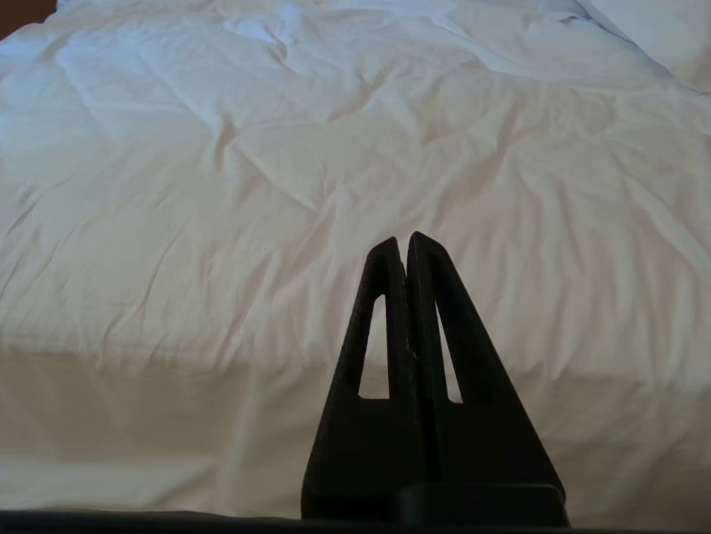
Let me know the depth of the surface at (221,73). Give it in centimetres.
approximately 68.5 centimetres
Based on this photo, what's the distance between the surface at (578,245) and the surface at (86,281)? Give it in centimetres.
approximately 41.1 centimetres
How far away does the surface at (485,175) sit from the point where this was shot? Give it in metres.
approximately 0.471 metres
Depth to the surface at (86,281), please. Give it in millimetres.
approximately 405 millimetres
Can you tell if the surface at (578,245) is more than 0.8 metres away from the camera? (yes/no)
no
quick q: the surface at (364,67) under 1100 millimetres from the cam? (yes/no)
yes
